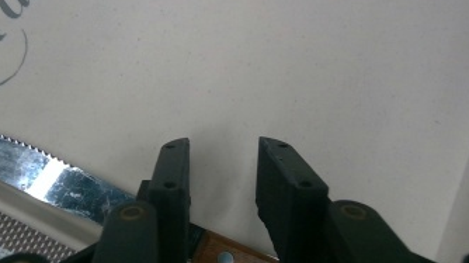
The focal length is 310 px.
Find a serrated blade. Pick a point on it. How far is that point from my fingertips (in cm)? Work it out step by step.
Where the fingertips would meet: pixel (227, 159), depth ≈ 11.2 cm
Serrated blade: pixel (24, 166), depth ≈ 10.8 cm
Forward = object depth − fingertip depth = 10.8 − 11.2 = -0.4 cm
Right of the fingertips ≈ -7.3 cm
Down from the fingertips ≈ 0.2 cm
Total distance = √(forward² + right² + down²) = √((-0.4)² + (-7.3)² + 0.2²) = 7.3 cm
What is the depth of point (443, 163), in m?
0.14
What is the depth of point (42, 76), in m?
0.11
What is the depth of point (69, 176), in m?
0.11
